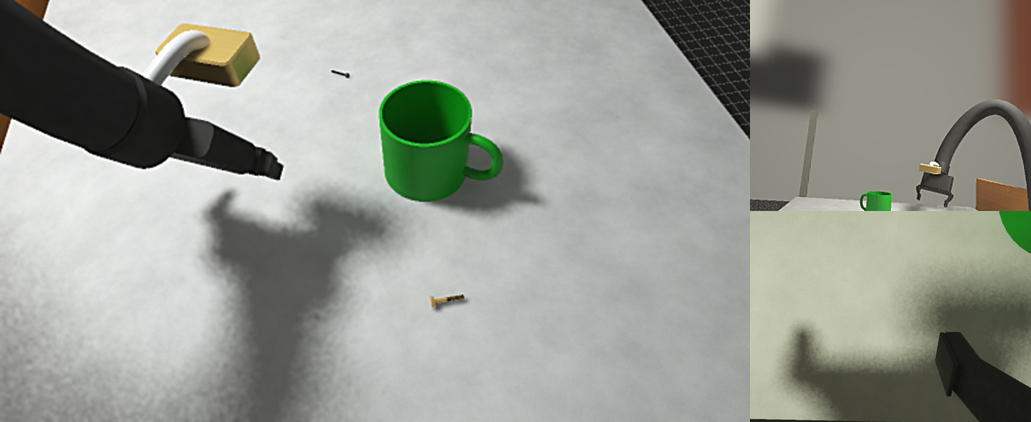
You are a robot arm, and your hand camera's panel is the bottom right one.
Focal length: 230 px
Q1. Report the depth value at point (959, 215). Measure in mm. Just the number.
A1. 168

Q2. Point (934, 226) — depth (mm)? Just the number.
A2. 165

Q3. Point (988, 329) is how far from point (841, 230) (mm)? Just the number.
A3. 125

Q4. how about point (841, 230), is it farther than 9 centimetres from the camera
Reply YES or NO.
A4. YES

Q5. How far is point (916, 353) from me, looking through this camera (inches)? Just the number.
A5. 6.5

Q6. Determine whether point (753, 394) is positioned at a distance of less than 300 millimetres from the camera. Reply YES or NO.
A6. YES

